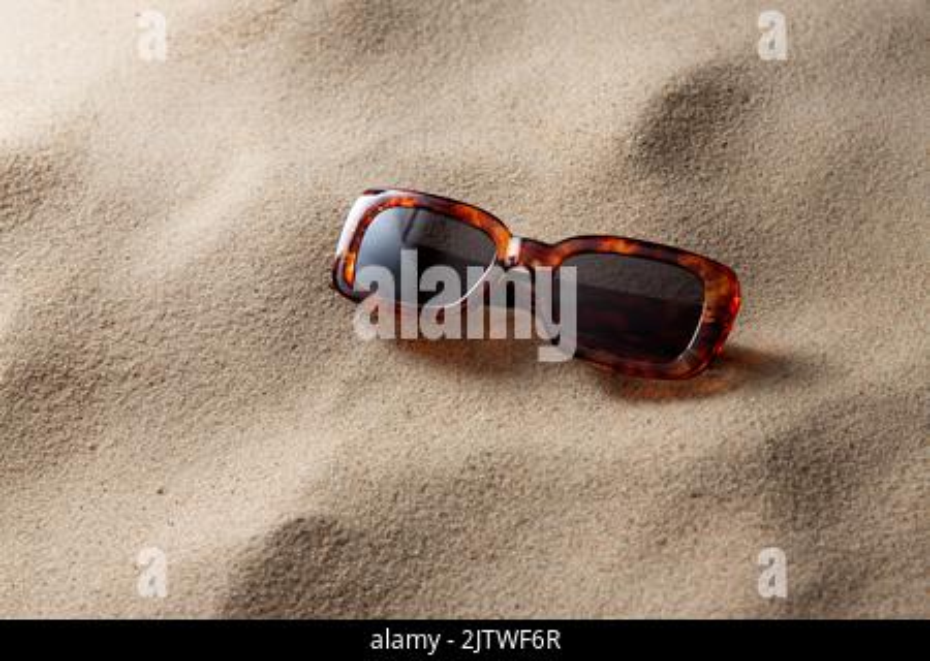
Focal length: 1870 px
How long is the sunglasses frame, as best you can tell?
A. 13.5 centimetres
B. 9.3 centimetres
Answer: A
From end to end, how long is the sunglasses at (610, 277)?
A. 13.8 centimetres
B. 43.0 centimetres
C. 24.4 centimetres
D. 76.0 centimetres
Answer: A
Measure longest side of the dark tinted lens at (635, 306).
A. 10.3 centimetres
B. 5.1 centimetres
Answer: B
